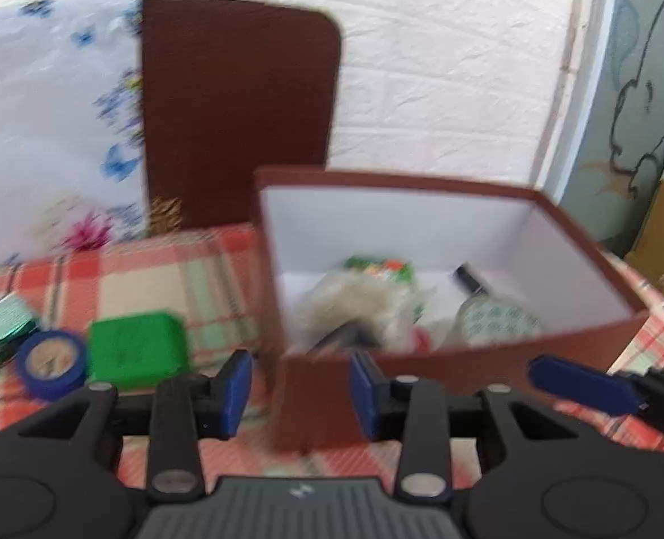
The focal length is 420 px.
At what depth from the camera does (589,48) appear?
58.1 cm

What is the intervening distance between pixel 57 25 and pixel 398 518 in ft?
1.262

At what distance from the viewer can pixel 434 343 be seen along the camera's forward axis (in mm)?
316

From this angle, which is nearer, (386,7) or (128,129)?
(128,129)

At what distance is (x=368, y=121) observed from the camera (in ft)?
1.605

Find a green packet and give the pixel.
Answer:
(379, 269)

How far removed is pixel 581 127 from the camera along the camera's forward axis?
0.665 m

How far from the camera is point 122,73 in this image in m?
0.303

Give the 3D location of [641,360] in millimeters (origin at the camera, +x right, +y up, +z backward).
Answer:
(343, -100, -364)

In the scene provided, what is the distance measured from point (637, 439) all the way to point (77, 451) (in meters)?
0.396

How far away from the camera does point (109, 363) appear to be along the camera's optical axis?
0.241m

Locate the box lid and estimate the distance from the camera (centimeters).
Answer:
(241,107), 37.9 centimeters

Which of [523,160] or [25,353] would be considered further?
[523,160]

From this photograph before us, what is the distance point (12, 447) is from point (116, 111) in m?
0.340

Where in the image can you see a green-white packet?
(1,323)

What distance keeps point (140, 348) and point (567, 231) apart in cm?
36.4

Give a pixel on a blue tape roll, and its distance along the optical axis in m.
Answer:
(52, 361), 0.231 m

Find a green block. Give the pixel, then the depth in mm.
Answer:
[137,353], 252 mm

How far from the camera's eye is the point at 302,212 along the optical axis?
33.7cm

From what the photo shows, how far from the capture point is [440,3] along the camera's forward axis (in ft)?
1.435

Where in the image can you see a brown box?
(455,379)

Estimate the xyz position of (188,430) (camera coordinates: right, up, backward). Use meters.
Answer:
(-0.027, -0.031, -0.074)

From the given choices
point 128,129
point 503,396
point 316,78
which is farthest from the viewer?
point 316,78
